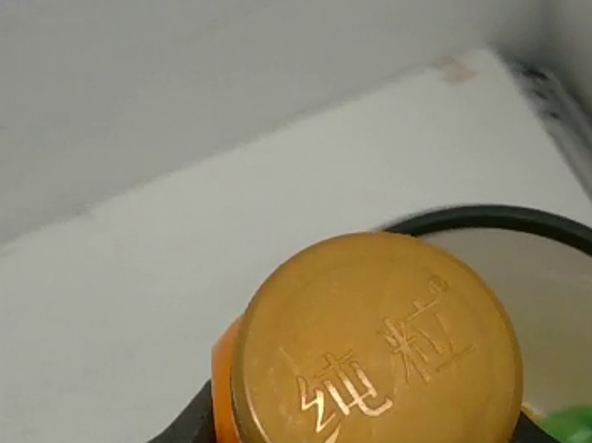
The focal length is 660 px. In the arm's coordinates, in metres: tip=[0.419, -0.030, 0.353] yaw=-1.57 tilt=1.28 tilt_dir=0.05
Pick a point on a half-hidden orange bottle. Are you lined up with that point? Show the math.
Half-hidden orange bottle: at (369, 375)
Going straight down, the gripper lands at: (351, 395)
Error right in the image ≈ 0.013 m
Error up in the image ≈ -0.014 m, ignoring height (the point only appears above the landing spot because of the viewpoint)
Image right, in the arm's axes = (cos(yaw), sin(yaw)) = (cos(-1.57), sin(-1.57)) = (0.001, -1.000)
Image up, in the arm's axes = (-sin(yaw), cos(yaw)) = (1.000, 0.001)
Move = error right · image right + error up · image up = 0.013 · (0.001, -1.000) + (-0.014) · (1.000, 0.001) = (-0.014, -0.013) m
Target = tip + move = (0.419, -0.030) + (-0.014, -0.013) = (0.405, -0.043) m
Length of the move = √((-0.014)² + (-0.013)²) = 0.019 m
Lined up (within 0.02 m)? 0.019 < 0.02, so yes
